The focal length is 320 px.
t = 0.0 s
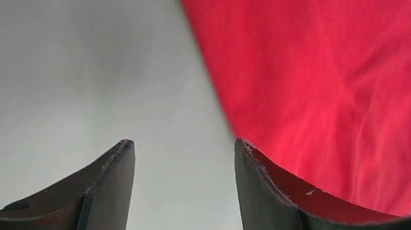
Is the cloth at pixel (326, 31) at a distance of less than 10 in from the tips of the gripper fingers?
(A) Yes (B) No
A
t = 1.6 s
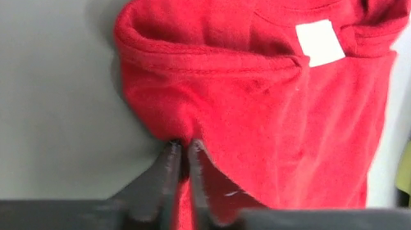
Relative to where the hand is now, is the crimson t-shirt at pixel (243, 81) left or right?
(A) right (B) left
A
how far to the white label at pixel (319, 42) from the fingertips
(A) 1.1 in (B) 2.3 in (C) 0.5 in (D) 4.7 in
D
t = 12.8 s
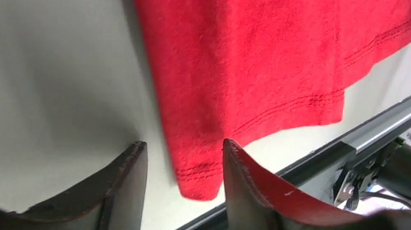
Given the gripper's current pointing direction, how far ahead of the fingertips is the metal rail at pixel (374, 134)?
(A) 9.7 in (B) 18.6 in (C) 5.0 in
C
